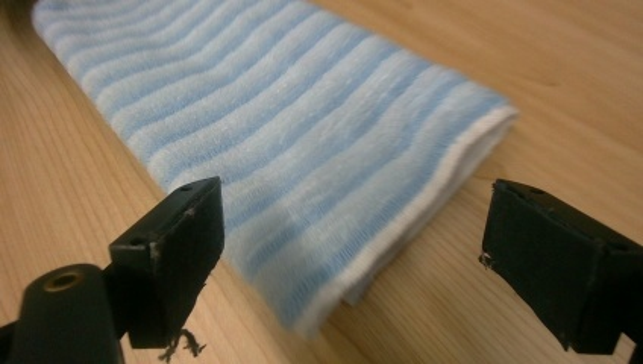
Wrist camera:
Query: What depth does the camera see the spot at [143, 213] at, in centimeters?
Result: Roughly 16.4 centimetres.
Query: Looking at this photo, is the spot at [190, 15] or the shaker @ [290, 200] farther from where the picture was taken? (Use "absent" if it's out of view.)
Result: absent
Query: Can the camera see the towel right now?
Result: Yep.
